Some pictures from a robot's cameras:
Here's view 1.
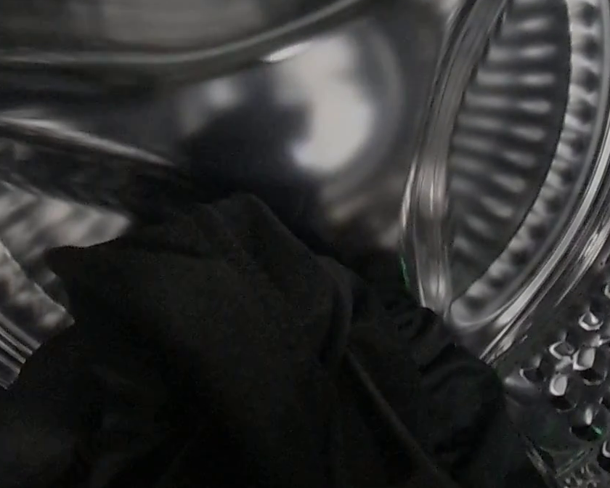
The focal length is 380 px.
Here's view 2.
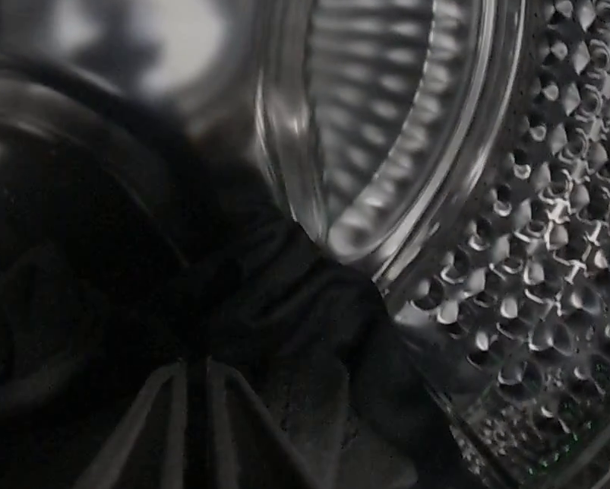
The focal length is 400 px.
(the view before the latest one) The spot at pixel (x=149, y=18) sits 0.111 m from the camera.
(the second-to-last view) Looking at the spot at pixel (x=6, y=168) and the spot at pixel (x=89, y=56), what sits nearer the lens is the spot at pixel (x=89, y=56).
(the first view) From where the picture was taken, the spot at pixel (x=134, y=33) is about 0.112 m away.
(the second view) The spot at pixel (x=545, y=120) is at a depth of 0.252 m.
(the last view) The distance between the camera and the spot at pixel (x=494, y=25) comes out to 0.261 m.
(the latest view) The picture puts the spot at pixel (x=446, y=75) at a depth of 0.288 m.
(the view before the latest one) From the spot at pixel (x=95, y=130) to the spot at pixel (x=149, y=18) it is 0.048 m.
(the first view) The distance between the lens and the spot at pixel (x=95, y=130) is 0.127 m.
